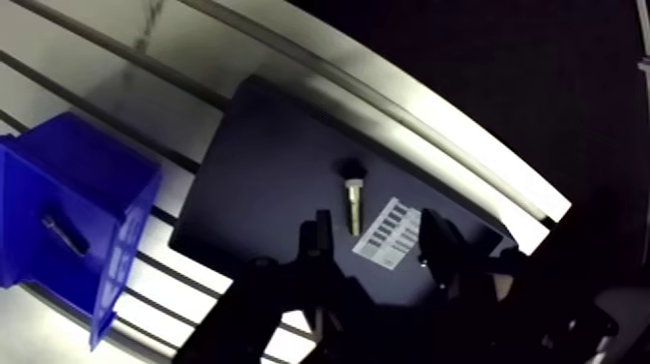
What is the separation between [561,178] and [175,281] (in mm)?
1353

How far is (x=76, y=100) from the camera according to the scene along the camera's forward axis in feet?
0.75

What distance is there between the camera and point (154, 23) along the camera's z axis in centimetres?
20.1

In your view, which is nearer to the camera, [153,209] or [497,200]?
[497,200]

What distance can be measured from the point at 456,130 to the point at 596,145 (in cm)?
132.2

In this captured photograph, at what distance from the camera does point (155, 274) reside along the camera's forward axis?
0.29 meters

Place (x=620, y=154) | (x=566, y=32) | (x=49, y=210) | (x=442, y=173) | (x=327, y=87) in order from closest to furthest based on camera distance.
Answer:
(x=327, y=87) < (x=442, y=173) < (x=49, y=210) < (x=566, y=32) < (x=620, y=154)

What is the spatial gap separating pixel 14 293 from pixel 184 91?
32.3 cm

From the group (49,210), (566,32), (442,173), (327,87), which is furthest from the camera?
(566,32)

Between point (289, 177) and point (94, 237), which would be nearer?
point (289, 177)

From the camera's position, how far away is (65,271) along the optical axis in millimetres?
278

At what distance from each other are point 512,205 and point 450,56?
903 mm

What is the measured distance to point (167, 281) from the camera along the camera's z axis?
0.957 ft

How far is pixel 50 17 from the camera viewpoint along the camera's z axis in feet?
0.66

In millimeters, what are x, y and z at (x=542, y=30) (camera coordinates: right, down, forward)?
(742, -498, 946)

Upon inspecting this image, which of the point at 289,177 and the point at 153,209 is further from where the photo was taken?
the point at 153,209

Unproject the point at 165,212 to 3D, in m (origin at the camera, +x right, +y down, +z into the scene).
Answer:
(-0.108, 0.020, 0.262)

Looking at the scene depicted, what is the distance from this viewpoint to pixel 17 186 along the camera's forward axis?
0.662 ft

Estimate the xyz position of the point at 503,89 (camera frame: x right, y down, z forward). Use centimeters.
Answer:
(60.9, -30.5, 103.5)

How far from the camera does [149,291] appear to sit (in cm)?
29.9

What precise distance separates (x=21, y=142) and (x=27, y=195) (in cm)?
7.3

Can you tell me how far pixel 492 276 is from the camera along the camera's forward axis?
0.363 feet

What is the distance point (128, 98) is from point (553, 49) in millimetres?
1242
